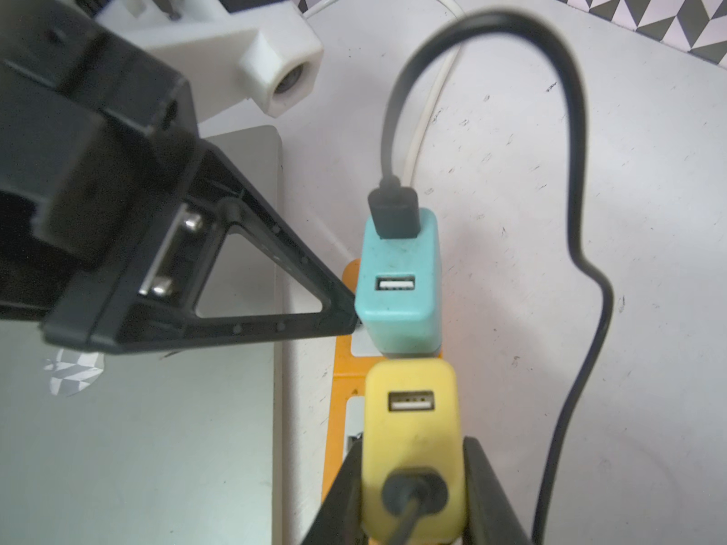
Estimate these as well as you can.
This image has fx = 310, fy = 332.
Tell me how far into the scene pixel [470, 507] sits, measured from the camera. 6.3 centimetres
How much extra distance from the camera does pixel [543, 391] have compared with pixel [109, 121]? 7.0 centimetres
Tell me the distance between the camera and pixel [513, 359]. 15.3 centimetres
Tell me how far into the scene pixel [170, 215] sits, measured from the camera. 9.7 centimetres
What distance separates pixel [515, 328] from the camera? 16.0 centimetres
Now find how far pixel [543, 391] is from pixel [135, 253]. 17.4 centimetres
